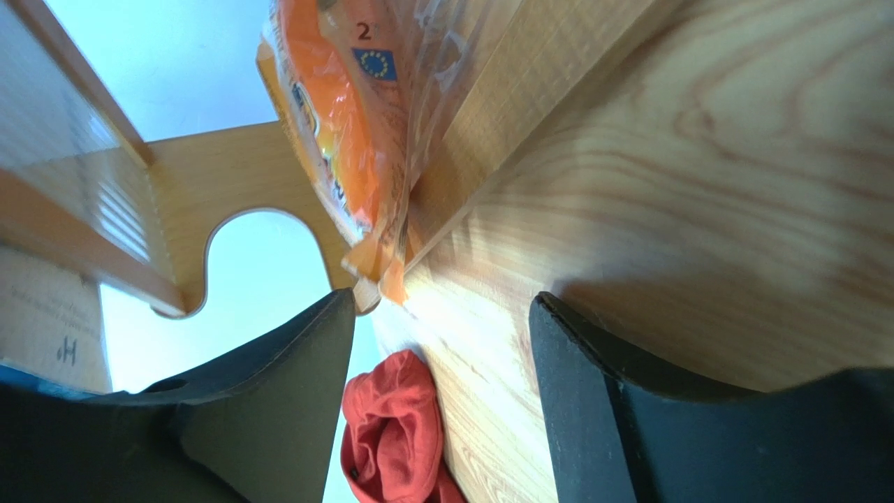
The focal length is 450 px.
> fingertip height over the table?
about 3.4 centimetres
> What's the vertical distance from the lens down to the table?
about 8.0 centimetres
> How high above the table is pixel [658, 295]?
about 0.0 centimetres
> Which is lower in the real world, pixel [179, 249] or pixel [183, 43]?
pixel [183, 43]
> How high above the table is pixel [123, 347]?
about 24.2 centimetres
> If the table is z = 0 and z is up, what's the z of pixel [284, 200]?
about 5.8 centimetres
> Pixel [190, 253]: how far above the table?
about 14.0 centimetres
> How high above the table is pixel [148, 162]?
about 15.2 centimetres
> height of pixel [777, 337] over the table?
about 0.0 centimetres
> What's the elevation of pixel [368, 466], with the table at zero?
about 5.4 centimetres
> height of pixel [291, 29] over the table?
about 5.7 centimetres
